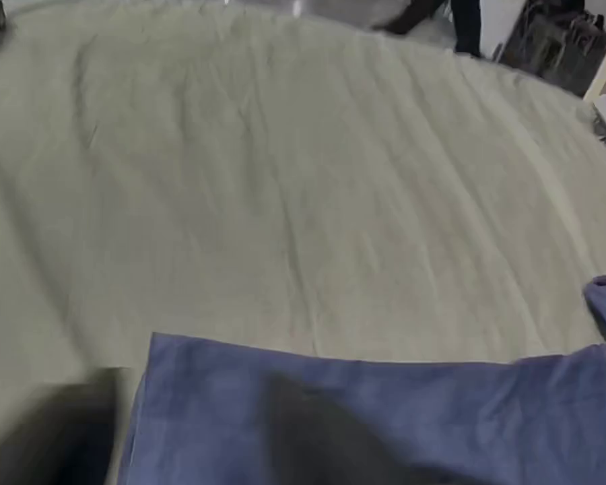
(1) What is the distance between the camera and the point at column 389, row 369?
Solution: 8.6 in.
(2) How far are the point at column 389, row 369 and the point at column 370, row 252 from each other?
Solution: 3.6 in.
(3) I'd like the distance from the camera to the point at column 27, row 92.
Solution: 11.0 in.
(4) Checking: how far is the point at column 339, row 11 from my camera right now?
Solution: 92.5 in.
